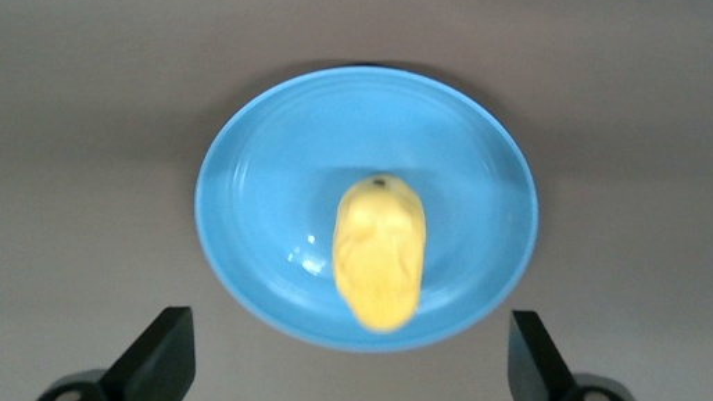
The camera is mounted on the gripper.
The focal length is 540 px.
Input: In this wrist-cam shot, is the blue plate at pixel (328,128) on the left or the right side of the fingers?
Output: left
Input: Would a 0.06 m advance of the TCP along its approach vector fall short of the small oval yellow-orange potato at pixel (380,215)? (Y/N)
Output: Y
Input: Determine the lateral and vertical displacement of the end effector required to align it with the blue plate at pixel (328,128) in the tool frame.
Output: left: 0.024 m / up: 0.042 m
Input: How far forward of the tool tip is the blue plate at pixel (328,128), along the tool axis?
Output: about 0.150 m
